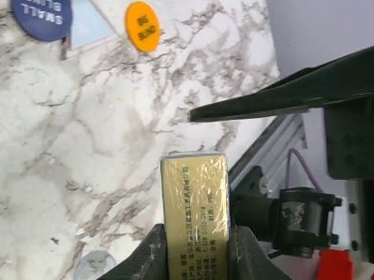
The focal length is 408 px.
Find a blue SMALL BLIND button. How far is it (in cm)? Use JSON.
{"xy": [40, 8], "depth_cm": 30.2}
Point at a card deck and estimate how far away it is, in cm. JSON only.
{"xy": [196, 272], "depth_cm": 12.6}
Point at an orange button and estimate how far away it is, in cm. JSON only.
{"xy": [142, 24], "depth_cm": 40.5}
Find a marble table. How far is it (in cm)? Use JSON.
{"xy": [105, 140], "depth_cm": 37.5}
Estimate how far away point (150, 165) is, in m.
0.432
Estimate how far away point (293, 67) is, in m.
0.744
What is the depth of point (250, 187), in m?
0.622
